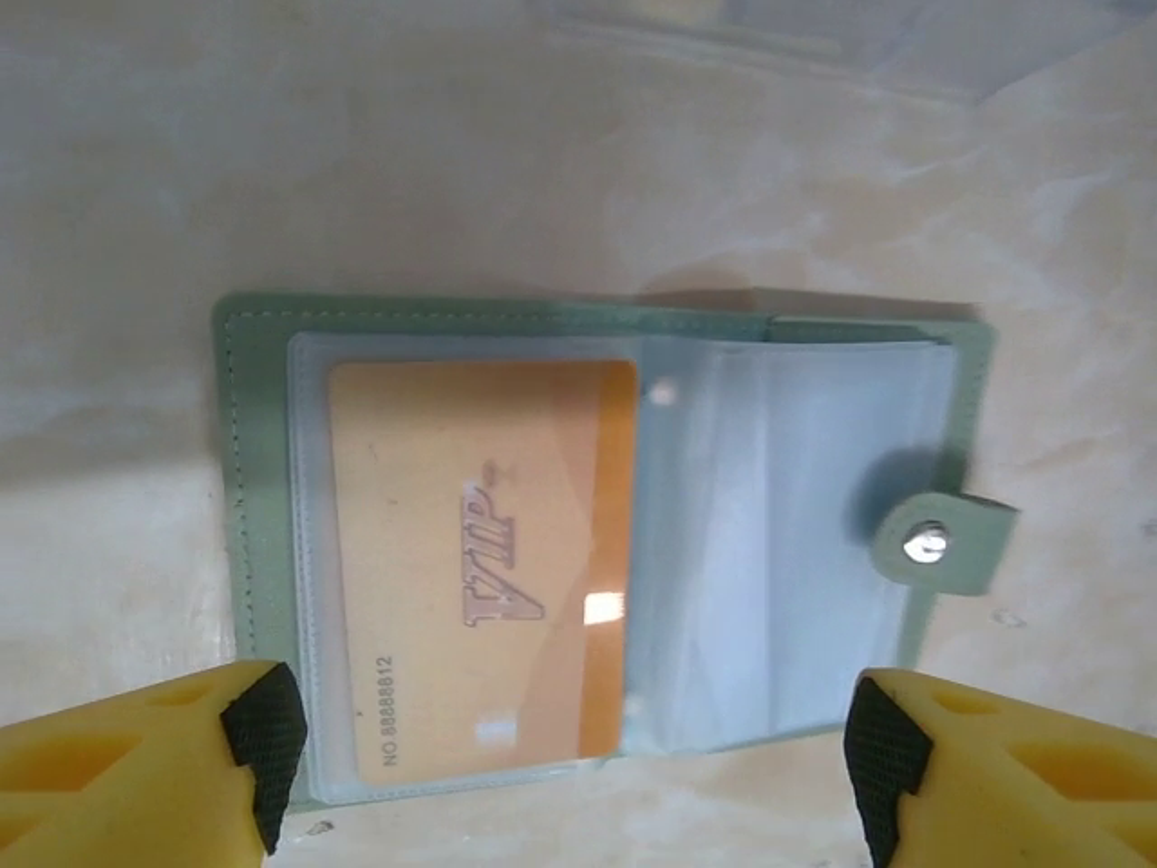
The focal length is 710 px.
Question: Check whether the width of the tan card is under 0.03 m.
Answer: no

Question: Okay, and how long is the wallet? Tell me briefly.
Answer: It measures roughly 0.161 m.

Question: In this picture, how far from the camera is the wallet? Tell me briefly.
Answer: Somewhere near 0.136 m.

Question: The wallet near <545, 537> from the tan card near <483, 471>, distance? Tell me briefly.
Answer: Around 0.019 m, point to point.

